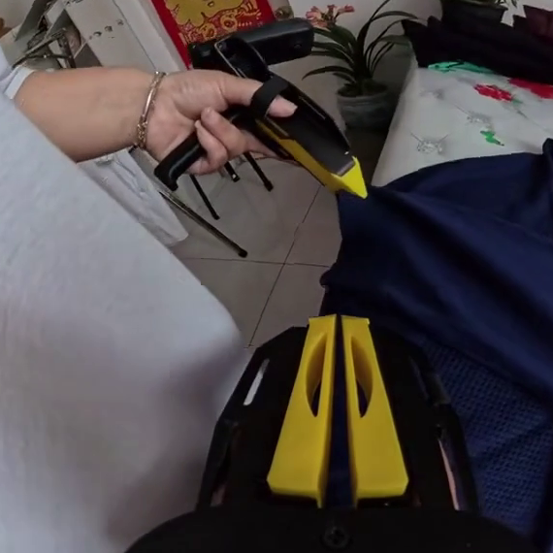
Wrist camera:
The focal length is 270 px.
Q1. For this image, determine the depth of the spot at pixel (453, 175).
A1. 33.9 centimeters.

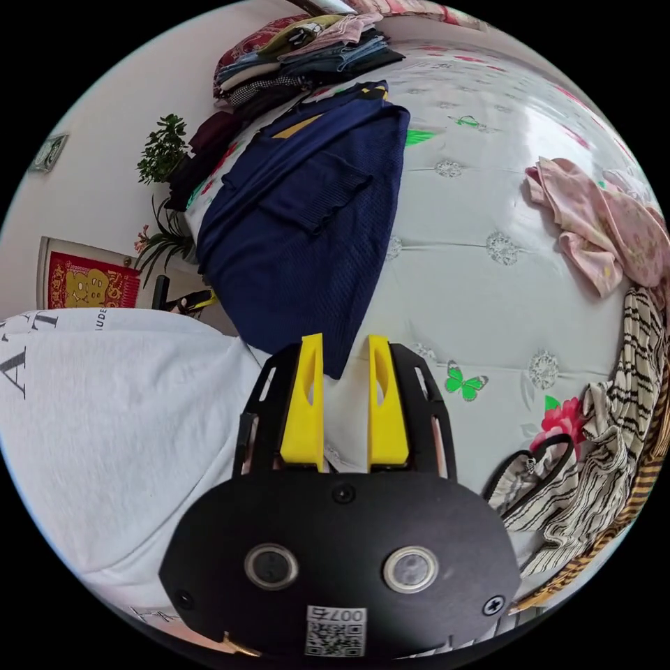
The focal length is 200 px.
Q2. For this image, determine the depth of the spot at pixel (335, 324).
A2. 25.3 centimeters.

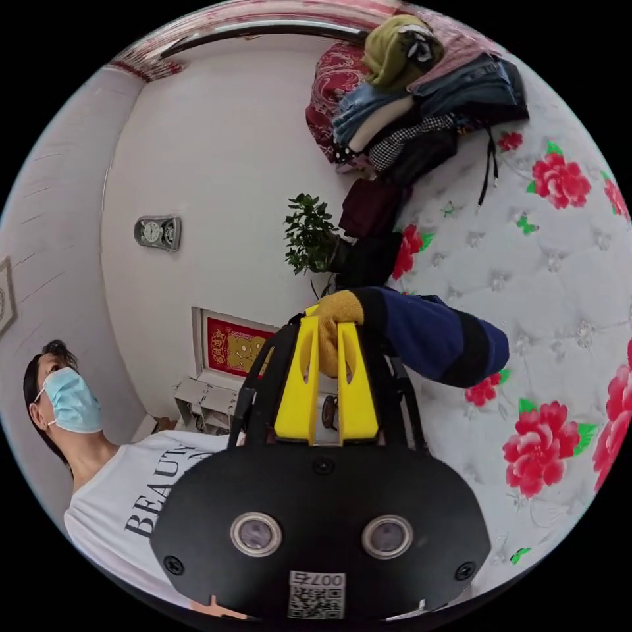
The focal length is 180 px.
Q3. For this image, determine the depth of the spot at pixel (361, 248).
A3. 89.4 centimeters.

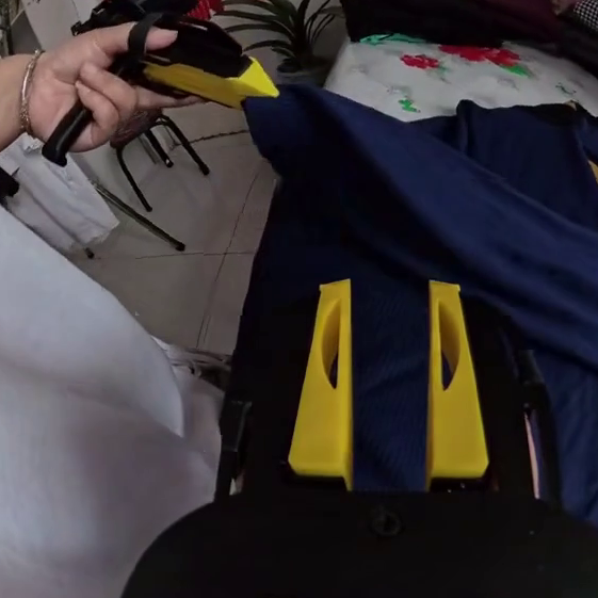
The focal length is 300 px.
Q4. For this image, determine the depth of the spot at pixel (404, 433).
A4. 22.6 centimeters.

